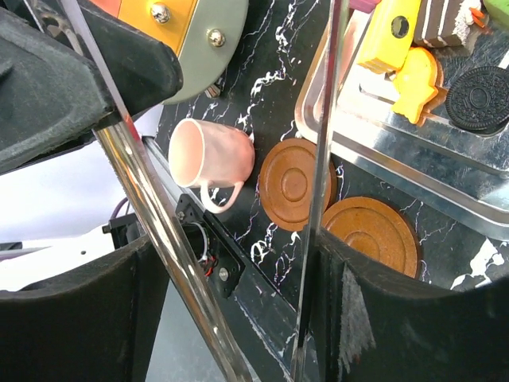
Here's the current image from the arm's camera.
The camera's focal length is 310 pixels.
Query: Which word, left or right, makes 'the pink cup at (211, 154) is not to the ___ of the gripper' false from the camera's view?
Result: left
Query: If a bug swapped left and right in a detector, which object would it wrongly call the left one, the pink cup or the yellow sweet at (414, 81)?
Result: the yellow sweet
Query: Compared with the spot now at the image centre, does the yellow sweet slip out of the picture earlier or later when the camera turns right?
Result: later
